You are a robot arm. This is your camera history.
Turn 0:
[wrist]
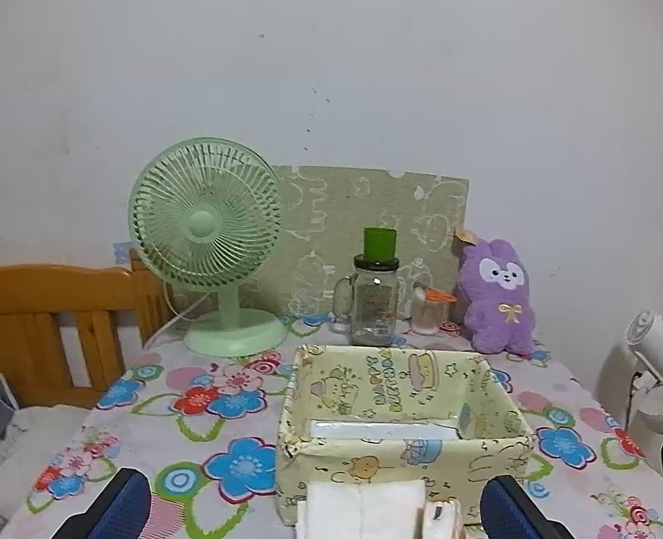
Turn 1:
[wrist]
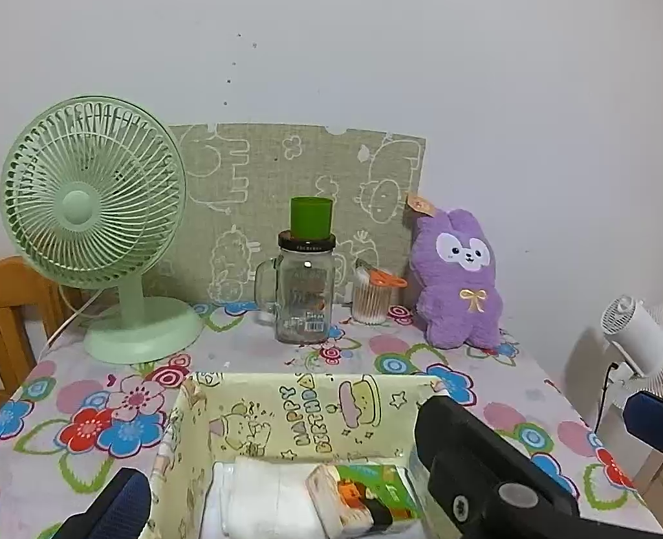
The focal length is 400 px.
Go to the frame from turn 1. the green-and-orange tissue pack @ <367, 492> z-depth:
10 inches
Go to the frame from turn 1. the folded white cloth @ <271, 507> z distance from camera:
9 inches
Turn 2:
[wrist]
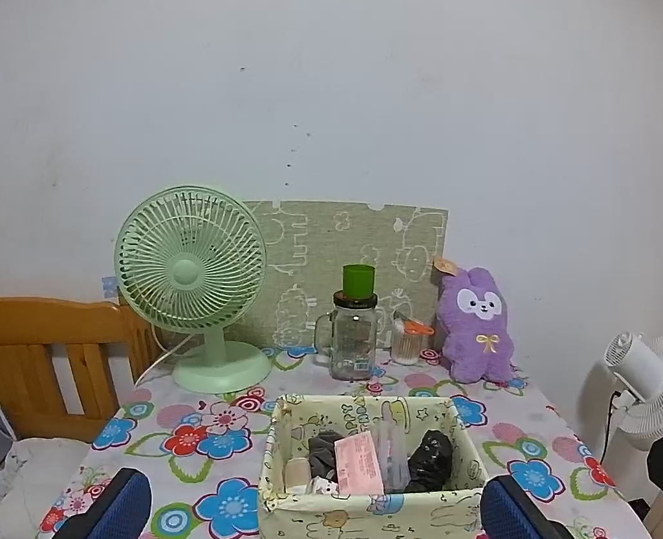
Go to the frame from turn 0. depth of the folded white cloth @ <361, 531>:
8 inches
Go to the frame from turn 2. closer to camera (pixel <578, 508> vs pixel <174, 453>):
Pixel <578, 508>
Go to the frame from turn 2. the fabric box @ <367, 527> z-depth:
11 inches
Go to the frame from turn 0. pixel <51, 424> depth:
19 inches
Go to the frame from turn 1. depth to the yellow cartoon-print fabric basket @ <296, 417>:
11 inches
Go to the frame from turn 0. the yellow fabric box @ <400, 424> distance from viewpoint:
16 inches
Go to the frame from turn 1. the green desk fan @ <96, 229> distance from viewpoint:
14 inches
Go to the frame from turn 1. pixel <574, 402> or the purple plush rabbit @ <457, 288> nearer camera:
The purple plush rabbit @ <457, 288>
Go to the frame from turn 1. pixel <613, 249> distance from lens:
28 inches
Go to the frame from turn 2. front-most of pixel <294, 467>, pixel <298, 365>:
Pixel <294, 467>
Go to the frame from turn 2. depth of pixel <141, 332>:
28 inches
